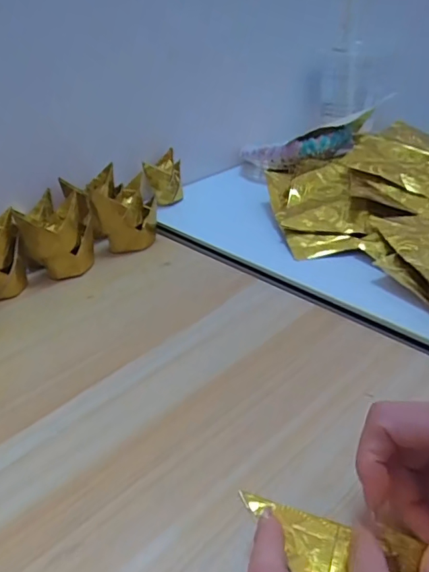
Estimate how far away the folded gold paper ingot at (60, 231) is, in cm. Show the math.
Endpoints: (65, 197), (89, 269)
Real size ≈ 7.0 cm
Apparent size = √((89 - 65)² + (269 - 197)²) = 76 px
Focal length ≈ 490 px
Distance = focal length × real size / apparent size = 490 × 7.0 / 76 = 45.1 cm
